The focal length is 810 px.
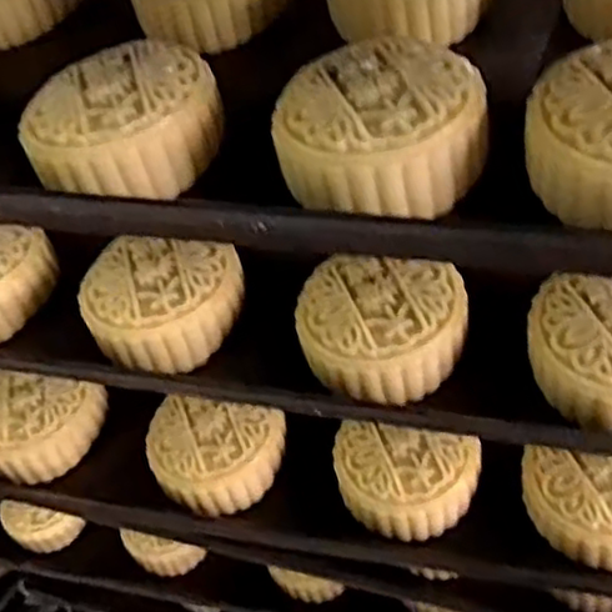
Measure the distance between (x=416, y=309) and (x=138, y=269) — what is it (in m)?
0.121

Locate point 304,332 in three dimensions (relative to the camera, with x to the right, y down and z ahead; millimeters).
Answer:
(0, 9, 317)

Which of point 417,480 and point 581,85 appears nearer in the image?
point 581,85

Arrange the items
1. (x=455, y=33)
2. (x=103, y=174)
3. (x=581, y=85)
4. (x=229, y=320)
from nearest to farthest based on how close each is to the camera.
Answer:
(x=581, y=85) → (x=103, y=174) → (x=455, y=33) → (x=229, y=320)

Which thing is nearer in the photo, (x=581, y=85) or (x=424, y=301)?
(x=581, y=85)

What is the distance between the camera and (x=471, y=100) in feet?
0.763

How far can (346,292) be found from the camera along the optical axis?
1.044ft

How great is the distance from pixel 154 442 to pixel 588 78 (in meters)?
0.275

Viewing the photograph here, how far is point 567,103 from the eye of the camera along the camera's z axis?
22.0 centimetres

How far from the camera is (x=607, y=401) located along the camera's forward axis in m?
0.273

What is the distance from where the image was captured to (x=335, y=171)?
23.0 centimetres

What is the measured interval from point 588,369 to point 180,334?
158mm

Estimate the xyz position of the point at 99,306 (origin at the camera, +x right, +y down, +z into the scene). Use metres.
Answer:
(-0.084, -0.001, 0.340)

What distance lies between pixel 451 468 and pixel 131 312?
156 millimetres

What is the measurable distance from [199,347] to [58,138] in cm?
11.2

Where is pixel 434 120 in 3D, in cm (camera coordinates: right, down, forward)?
(3.7, -5.4, 22.8)

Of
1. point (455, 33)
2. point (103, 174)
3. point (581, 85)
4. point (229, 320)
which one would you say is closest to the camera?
point (581, 85)

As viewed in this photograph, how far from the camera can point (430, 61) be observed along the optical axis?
0.245 m

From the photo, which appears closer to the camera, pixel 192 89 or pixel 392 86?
pixel 392 86

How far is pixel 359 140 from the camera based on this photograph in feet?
0.747

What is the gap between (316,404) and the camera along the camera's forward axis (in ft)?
0.967

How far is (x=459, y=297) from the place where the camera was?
0.308 meters

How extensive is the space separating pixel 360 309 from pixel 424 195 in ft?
0.281
